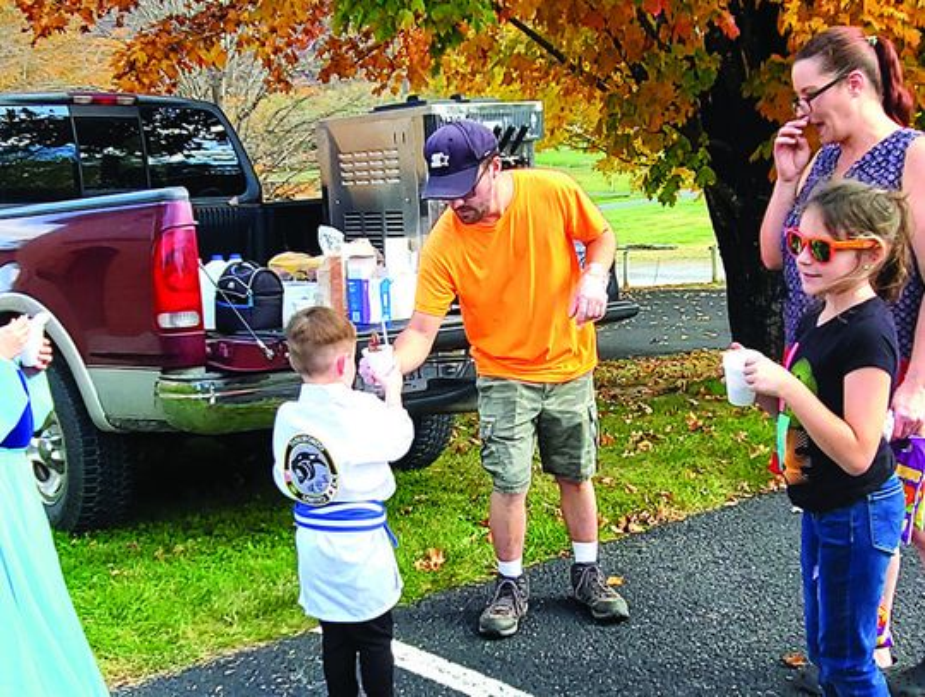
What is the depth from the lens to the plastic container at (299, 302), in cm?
486.3
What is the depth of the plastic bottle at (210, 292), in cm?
475.8
